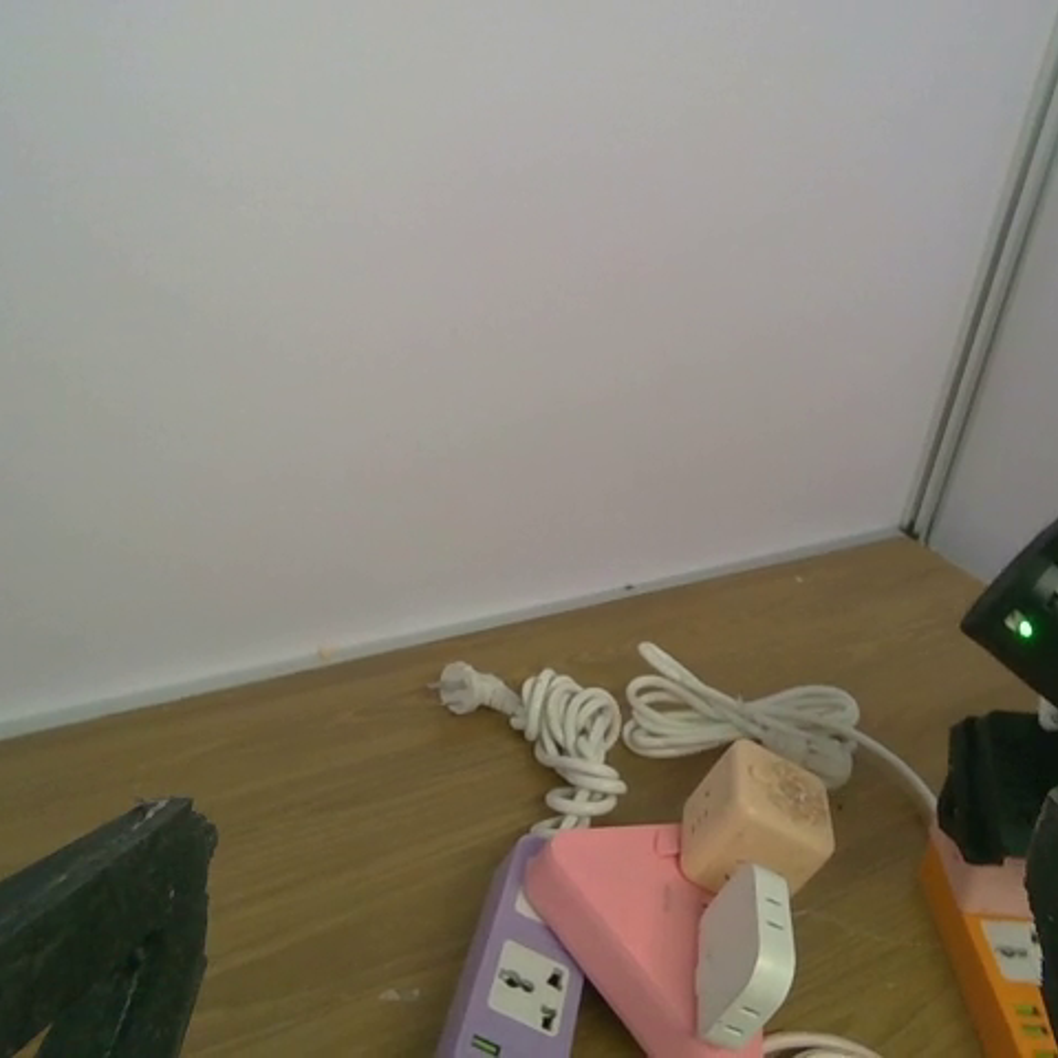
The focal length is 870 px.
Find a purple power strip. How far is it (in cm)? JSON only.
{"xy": [521, 986], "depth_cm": 37.8}
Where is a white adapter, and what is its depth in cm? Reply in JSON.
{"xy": [748, 926], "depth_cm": 35.4}
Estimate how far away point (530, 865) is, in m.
0.41
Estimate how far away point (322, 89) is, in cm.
46.6
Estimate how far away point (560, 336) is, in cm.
62.2
